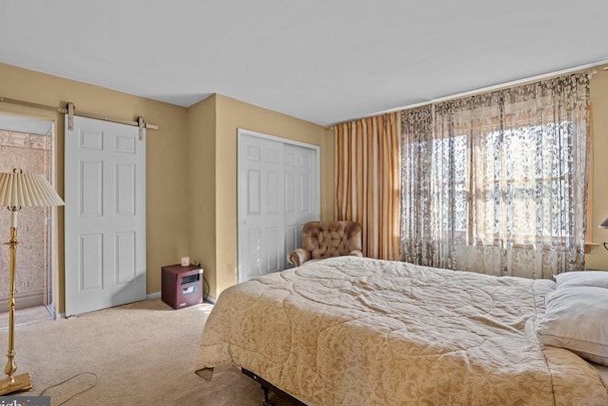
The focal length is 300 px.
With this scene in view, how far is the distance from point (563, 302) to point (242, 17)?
8.09ft

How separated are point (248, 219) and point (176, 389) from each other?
219 centimetres

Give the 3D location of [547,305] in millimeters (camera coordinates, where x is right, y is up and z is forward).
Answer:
(1225, -515, 1502)

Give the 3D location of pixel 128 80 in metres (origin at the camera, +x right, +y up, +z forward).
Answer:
(-1.84, 1.28, 3.11)

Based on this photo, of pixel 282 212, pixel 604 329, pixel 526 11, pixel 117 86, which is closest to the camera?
pixel 604 329

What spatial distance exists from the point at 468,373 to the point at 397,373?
25 centimetres

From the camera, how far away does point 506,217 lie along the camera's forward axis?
3212 millimetres

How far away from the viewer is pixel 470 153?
3.43 meters

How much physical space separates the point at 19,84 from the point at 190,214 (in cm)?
208

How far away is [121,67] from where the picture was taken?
9.20ft

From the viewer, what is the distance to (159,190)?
377cm

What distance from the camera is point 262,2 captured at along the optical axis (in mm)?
1911

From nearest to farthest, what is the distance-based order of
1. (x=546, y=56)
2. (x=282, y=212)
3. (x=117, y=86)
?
1. (x=546, y=56)
2. (x=117, y=86)
3. (x=282, y=212)

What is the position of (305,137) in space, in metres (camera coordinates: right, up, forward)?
(0.01, 1.01, 4.61)

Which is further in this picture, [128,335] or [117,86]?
[117,86]

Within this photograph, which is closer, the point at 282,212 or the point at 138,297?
the point at 138,297

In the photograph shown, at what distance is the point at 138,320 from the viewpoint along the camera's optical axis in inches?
119

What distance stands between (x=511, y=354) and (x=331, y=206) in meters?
3.83

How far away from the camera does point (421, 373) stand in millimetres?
1098

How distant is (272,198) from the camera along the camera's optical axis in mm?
4161

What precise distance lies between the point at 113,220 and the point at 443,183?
12.8ft

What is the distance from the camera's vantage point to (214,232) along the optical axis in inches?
138

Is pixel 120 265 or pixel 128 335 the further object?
pixel 120 265
